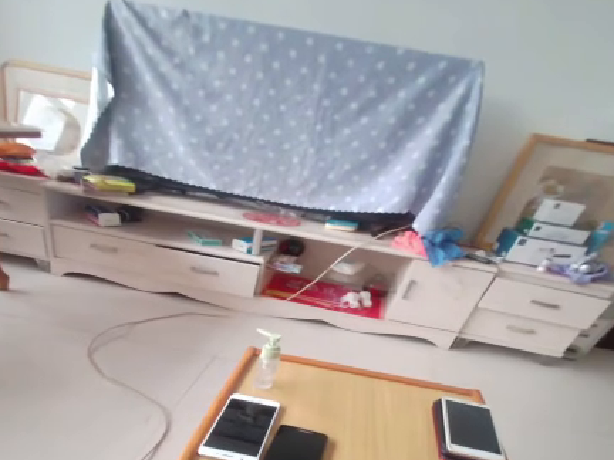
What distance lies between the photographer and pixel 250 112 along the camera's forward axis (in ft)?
6.324

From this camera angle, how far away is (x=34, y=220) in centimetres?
209.6

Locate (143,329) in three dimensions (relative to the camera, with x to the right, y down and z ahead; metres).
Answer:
(-0.632, 0.498, 1.667)

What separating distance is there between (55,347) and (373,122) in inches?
62.05

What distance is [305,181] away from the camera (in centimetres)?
197.4

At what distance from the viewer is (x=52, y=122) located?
4013 mm

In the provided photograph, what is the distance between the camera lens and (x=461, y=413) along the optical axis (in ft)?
2.012

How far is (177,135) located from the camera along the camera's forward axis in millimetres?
1952

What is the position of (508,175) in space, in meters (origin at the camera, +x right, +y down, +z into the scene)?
(0.836, -0.259, 2.123)

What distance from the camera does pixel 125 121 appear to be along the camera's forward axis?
2037 mm

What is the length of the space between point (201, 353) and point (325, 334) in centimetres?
53.8

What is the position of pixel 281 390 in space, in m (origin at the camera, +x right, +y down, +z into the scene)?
(-0.040, 0.328, 0.649)

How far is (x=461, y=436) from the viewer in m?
0.551

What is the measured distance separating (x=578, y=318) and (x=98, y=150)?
2205 mm

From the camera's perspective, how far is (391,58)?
1.822 metres

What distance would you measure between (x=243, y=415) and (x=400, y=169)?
148.0 cm
